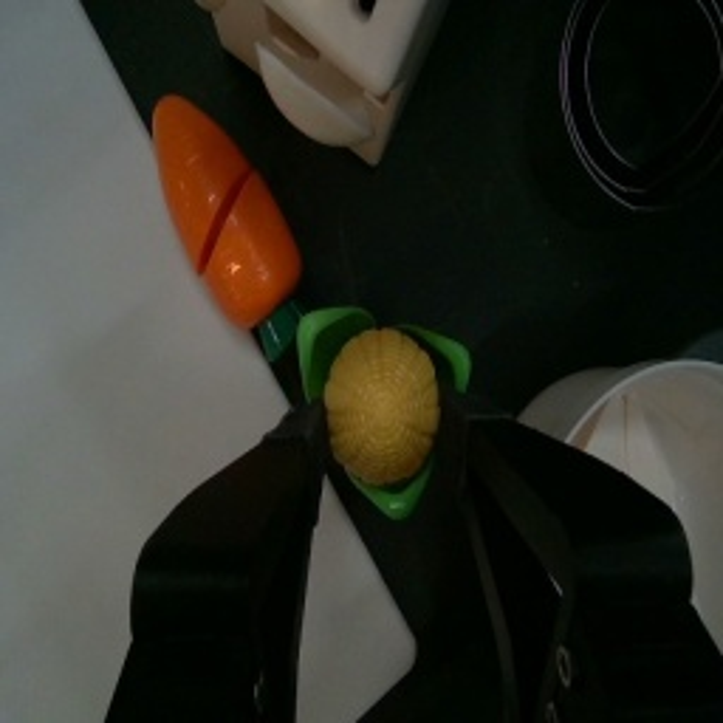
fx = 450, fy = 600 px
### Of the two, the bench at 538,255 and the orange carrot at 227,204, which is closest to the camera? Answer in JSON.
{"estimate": "orange carrot"}

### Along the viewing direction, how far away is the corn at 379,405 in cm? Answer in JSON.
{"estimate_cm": 13.3}

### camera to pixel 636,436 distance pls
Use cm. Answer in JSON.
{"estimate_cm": 19.5}

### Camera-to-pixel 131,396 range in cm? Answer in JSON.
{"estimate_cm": 17.6}

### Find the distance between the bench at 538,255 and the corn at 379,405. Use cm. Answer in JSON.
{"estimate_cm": 10.3}

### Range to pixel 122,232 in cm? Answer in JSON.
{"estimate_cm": 17.6}

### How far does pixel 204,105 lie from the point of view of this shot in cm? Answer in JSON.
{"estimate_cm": 18.1}

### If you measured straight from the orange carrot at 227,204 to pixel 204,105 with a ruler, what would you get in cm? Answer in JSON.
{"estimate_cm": 4.7}

